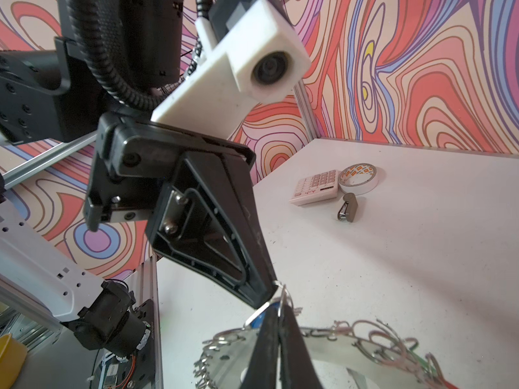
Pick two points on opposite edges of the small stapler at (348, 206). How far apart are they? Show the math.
Actual span ≈ 6.0 cm
Endpoints: (344, 220), (353, 193)
Apparent span = √((353 − 344)² + (220 − 193)²) = 28 px
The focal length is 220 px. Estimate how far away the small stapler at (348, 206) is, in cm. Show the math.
Depth = focal length × actual span ÷ apparent span = 220 × 6.0 ÷ 28 = 47.1 cm
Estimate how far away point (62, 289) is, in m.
0.337
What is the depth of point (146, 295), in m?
0.570
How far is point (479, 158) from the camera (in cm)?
43.8
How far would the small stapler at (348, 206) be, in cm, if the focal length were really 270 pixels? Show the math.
Depth = focal length × actual span ÷ apparent span = 270 × 6.0 ÷ 28 = 57.9 cm
